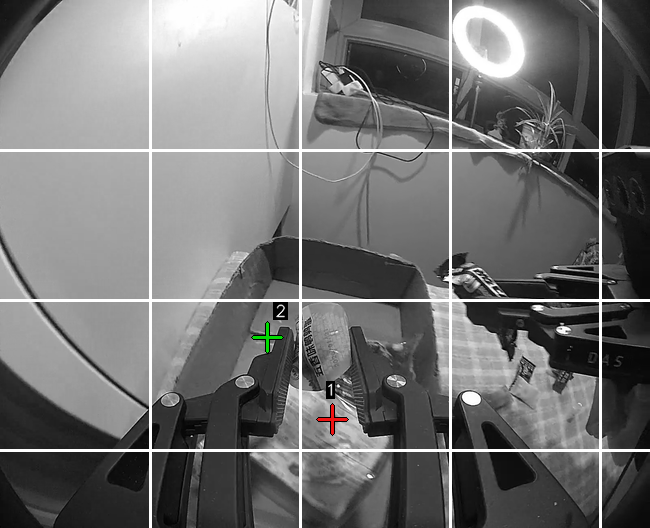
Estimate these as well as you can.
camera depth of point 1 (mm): 143
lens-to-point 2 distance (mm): 227
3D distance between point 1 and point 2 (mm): 108
